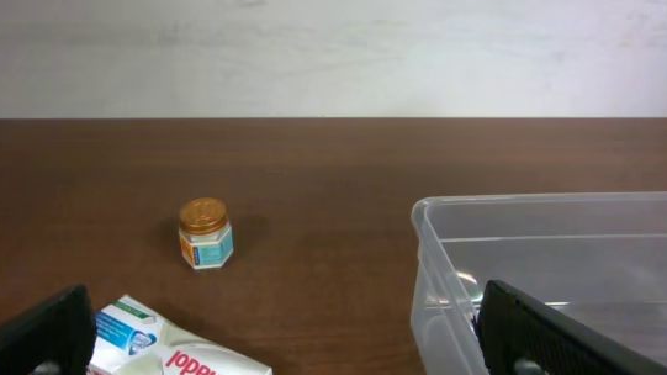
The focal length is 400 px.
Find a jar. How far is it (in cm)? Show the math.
Pixel: (205, 226)
Edge pixels: (201, 199), (210, 267)
Size in pixels = √((210 − 201)² + (267 − 199)²) = 69 px
True size ≈ 5.8 cm
Distance from the camera = focal length × true size ÷ size in pixels = 400 × 5.8 ÷ 69 = 33.6 cm
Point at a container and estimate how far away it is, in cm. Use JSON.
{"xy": [586, 248], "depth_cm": 28.9}
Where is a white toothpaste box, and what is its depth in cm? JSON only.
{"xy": [149, 353], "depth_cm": 23.9}
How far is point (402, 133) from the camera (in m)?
0.585
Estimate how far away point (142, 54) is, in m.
0.584
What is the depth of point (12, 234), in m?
0.384
